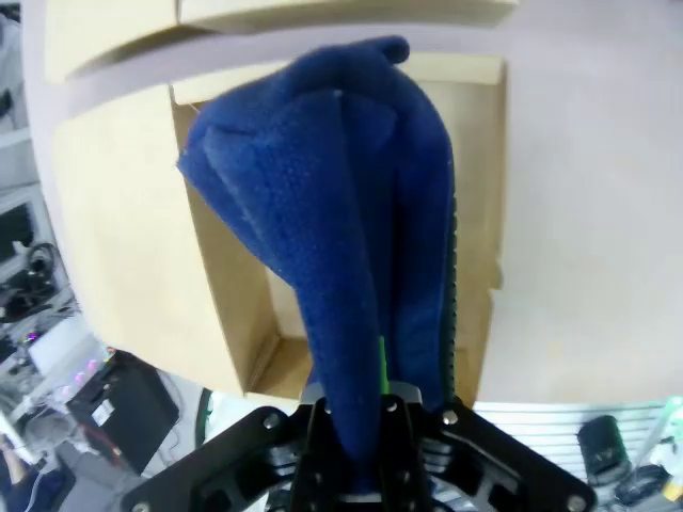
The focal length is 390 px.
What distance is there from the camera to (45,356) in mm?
1516

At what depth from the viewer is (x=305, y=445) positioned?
88 mm

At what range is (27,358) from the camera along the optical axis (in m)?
1.450

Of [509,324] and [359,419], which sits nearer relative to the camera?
[359,419]

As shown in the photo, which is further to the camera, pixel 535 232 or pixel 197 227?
pixel 535 232

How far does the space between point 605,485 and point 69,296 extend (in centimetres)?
214.3

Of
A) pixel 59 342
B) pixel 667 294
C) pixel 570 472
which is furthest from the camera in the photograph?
pixel 59 342

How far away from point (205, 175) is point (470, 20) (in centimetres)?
21.2

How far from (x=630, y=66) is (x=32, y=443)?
236.3 cm

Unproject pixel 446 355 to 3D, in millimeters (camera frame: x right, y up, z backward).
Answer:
(35, -31, -123)

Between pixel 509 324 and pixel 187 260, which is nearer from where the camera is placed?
pixel 187 260

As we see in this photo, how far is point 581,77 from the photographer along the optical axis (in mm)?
212

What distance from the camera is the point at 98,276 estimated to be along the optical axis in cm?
32.2

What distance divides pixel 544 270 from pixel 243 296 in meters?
0.242

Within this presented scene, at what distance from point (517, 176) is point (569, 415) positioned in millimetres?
469

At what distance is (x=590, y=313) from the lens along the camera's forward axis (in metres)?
0.288

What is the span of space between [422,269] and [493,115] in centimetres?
18.2

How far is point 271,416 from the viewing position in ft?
0.318

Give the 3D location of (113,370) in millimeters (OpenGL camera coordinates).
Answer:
(-1163, -544, -1678)

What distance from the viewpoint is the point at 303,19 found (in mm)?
207

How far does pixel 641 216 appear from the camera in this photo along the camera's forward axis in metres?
0.241

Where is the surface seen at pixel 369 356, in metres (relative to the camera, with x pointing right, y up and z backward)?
(0.007, -0.022, -0.089)

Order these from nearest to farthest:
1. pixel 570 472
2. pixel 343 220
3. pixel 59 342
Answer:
pixel 343 220 → pixel 570 472 → pixel 59 342
